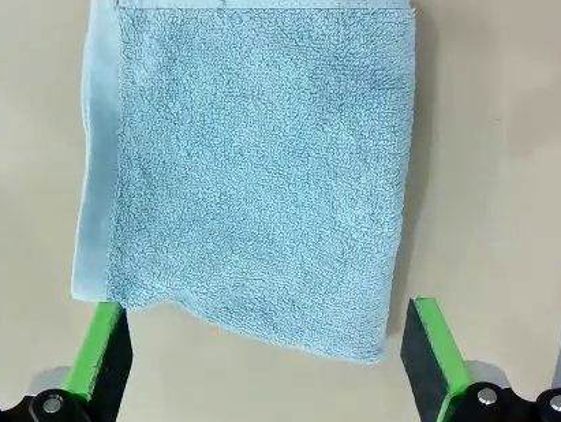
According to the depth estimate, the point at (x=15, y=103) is 12 in from the camera.
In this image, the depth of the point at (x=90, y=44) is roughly 9 in.
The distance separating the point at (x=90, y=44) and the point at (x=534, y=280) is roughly 10 in.
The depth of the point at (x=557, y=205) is 8 in.
